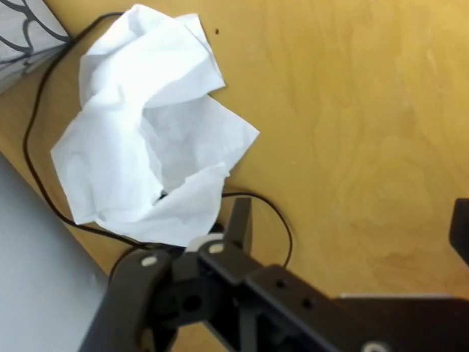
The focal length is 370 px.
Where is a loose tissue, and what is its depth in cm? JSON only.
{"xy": [141, 124], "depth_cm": 28.6}
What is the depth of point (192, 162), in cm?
34.6
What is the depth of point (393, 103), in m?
0.335
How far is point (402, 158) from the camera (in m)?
0.359
